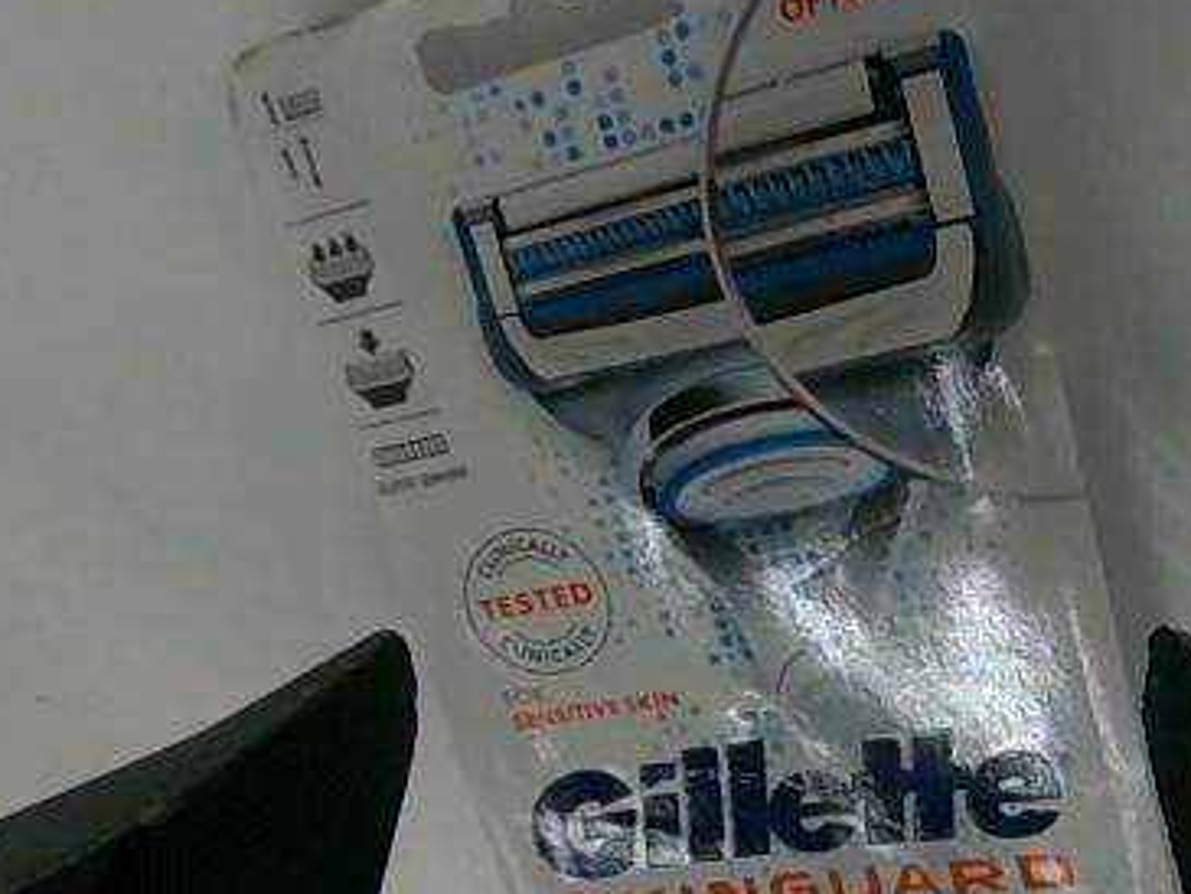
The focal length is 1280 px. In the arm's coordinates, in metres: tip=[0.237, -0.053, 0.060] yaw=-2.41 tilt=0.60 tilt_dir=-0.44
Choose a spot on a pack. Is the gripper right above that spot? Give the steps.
Pack: pixel (644, 223)
Where the gripper would land: (831, 565)
Gap right in the picture: about -0.024 m
Gap up in the picture: about 0.047 m
Picture right, in the arm's axes = (cos(yaw), sin(yaw)) = (cos(-2.41), sin(-2.41)) = (-0.744, -0.668)
Picture up, in the arm's axes = (-sin(yaw), cos(yaw)) = (0.668, -0.744)
Move = gap right * picture right + gap up * picture up = -0.024 * (-0.744, -0.668) + 0.047 * (0.668, -0.744) = (0.049, -0.019) m
Goal = tip + move = (0.237, -0.053) + (0.049, -0.019) = (0.286, -0.072) m
Length of the move = sqrt(0.049^2 + (-0.019)^2) = 0.053 m
Lined up (within 0.02 m)? 0.053 >= 0.02, so no
